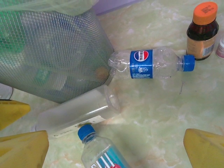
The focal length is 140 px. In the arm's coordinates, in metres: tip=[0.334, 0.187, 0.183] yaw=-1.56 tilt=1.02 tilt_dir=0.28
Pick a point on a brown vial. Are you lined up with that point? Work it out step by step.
Brown vial: at (201, 31)
Spot straight below the gripper: (156, 152)
Offset right in the picture: about 0.108 m
Offset up in the picture: about 0.158 m
Picture right, in the arm's axes = (cos(yaw), sin(yaw)) = (cos(-1.56), sin(-1.56)) = (0.011, -1.000)
Picture up, in the arm's axes = (-sin(yaw), cos(yaw)) = (1.000, 0.011)
Move = offset right * picture right + offset up * picture up = 0.108 * (0.011, -1.000) + 0.158 * (1.000, 0.011) = (0.159, -0.106) m
New position = tip + move = (0.334, 0.187) + (0.159, -0.106) = (0.493, 0.081) m
Distance to move = sqrt(0.159^2 + (-0.106)^2) = 0.191 m
Lined up (within 0.02 m)? 0.191 >= 0.02, so no
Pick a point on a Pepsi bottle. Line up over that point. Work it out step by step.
Pepsi bottle: at (150, 63)
Spot straight below the gripper: (156, 152)
Offset right in the picture: about 0.023 m (as if seen from straight overhead; perspective puts the point's pixel left of the landing spot)
Offset up in the picture: about 0.139 m
Picture right, in the arm's axes = (cos(yaw), sin(yaw)) = (cos(-1.56), sin(-1.56)) = (0.011, -1.000)
Picture up, in the arm's axes = (-sin(yaw), cos(yaw)) = (1.000, 0.011)
Move = offset right * picture right + offset up * picture up = 0.023 * (0.011, -1.000) + 0.139 * (1.000, 0.011) = (0.139, -0.021) m
New position = tip + move = (0.334, 0.187) + (0.139, -0.021) = (0.473, 0.166) m
Distance to move = sqrt(0.139^2 + (-0.021)^2) = 0.141 m
Already lined up (within 0.02 m)? 0.141 >= 0.02, so no
